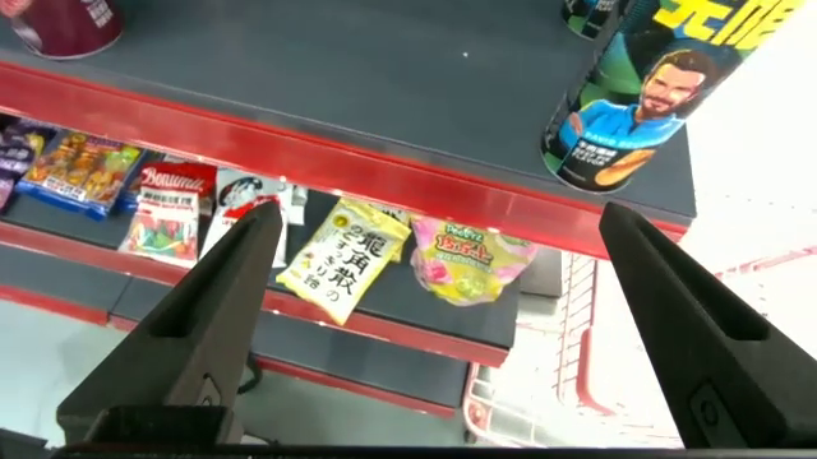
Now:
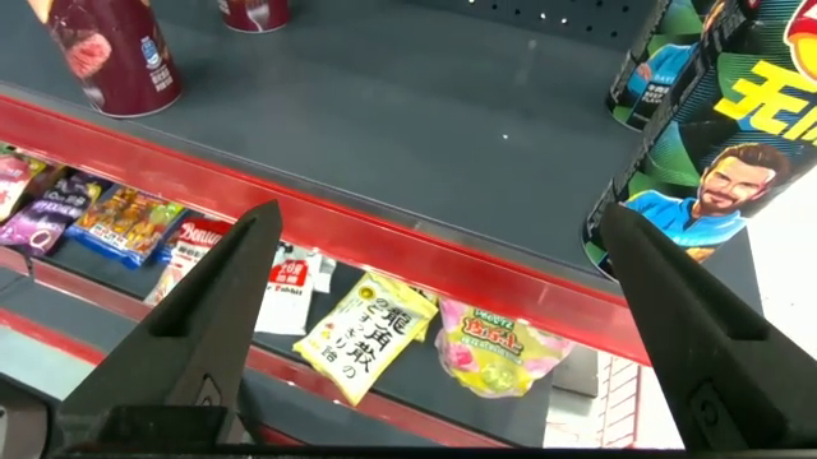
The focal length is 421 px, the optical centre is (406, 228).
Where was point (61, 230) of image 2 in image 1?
[10, 186]
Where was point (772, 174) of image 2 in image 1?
[702, 77]
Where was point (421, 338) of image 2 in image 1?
[398, 258]
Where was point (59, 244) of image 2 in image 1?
[11, 201]
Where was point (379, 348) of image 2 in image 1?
[359, 272]
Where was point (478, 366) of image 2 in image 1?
[452, 278]
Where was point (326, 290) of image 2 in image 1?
[300, 221]
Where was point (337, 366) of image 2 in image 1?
[321, 292]
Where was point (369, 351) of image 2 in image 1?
[349, 275]
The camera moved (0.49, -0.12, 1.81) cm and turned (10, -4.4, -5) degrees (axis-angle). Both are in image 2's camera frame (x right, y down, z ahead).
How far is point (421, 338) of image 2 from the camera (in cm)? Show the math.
Same point in image 1: (398, 258)
Lens distortion: small
Corrected for the turn = (398, 258) rotated by (-10, 4.4, 5) degrees = (425, 334)
Disparity in x = 425 - 421 = 4 px, too small to triangulate
Depth: about 67.3 cm
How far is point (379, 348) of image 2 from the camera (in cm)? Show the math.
Same point in image 1: (359, 272)
Lens distortion: small
Corrected for the turn = (359, 272) rotated by (-10, 4.4, 5) degrees = (384, 345)
Disparity in x = 384 - 379 = 5 px, too small to triangulate
Depth: about 64.1 cm
